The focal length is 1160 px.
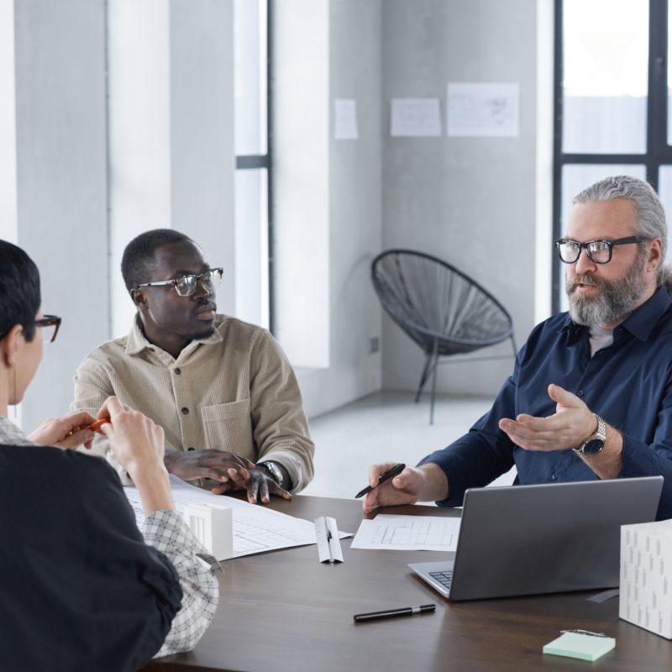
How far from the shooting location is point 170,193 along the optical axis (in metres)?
4.93

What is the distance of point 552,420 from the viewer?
2.06 m

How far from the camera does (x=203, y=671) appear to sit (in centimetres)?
158

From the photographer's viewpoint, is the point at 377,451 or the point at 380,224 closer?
the point at 377,451

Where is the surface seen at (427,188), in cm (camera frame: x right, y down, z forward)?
(58, -94, 742)

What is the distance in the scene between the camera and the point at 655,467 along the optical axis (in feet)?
7.13

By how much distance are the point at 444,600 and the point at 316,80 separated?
16.8ft

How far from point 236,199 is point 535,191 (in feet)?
6.38

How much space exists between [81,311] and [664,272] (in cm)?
257

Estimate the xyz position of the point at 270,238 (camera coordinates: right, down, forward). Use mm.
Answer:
(-387, -575, 6832)

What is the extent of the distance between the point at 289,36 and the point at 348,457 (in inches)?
98.8

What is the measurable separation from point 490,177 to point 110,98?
306 centimetres

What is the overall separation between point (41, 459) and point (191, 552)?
28 cm

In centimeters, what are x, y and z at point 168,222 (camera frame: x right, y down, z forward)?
(-71, -48, 495)

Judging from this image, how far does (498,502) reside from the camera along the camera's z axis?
1735 millimetres

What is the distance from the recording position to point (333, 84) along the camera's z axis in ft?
21.9

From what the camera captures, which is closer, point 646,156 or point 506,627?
point 506,627

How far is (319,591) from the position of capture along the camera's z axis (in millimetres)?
1876

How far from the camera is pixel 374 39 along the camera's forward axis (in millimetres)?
7262

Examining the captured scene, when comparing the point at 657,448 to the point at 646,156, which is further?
the point at 646,156

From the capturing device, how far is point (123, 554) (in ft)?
4.73

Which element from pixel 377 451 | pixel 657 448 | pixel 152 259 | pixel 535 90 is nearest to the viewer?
pixel 657 448

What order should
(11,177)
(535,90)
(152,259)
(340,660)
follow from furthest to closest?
(535,90)
(11,177)
(152,259)
(340,660)
